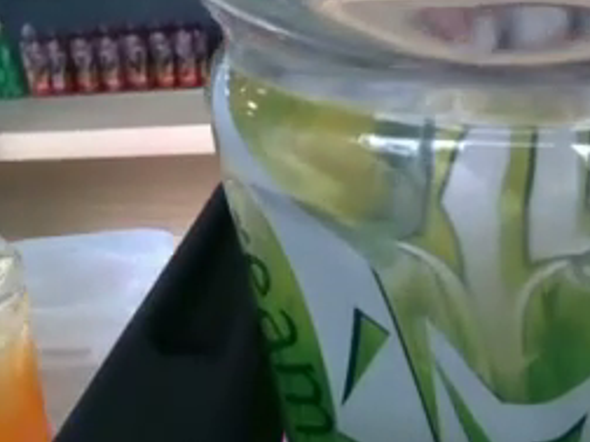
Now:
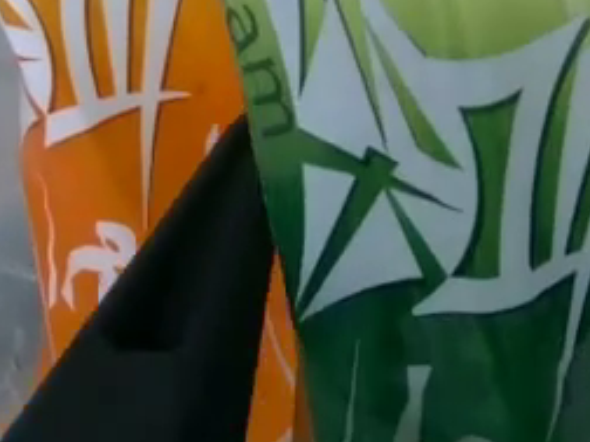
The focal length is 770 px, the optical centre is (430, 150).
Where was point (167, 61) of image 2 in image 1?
out of view
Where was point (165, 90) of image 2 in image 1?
out of view
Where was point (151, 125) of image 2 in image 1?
out of view
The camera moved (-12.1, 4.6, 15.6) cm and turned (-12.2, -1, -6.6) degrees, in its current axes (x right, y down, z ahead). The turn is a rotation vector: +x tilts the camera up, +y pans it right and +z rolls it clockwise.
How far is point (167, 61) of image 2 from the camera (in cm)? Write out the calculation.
Match in image 1: out of view, so can't triangulate
Depth ≈ 13.0 cm
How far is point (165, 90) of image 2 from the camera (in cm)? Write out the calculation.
Match in image 1: out of view, so can't triangulate
Depth ≈ 13.2 cm
